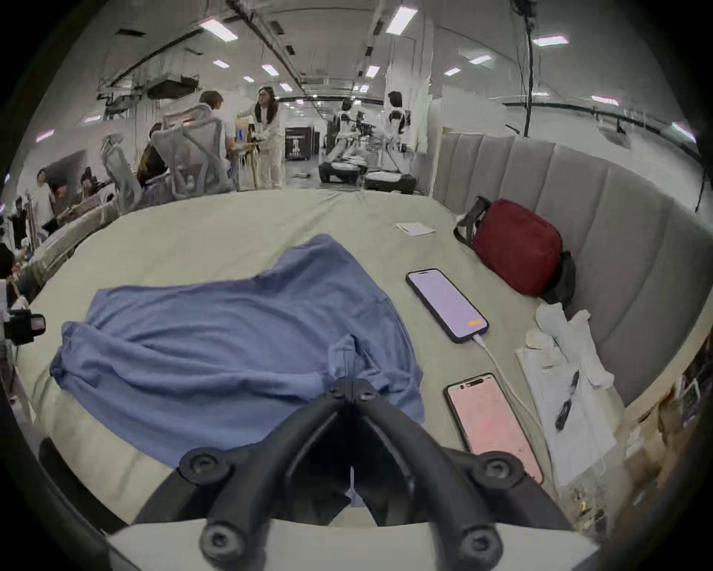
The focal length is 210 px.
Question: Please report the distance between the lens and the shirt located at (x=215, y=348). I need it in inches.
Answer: Its depth is about 8.6 in.

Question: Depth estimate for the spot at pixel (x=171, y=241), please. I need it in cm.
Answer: Its depth is about 44.7 cm.

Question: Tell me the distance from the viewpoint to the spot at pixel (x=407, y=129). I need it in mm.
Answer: The spot at pixel (x=407, y=129) sits about 2354 mm away.

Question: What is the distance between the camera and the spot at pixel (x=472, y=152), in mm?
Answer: Its depth is about 594 mm.

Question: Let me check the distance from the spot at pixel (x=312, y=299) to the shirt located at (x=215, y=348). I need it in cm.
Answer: Just about 15.4 cm.

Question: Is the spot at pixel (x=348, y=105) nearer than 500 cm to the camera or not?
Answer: Yes.

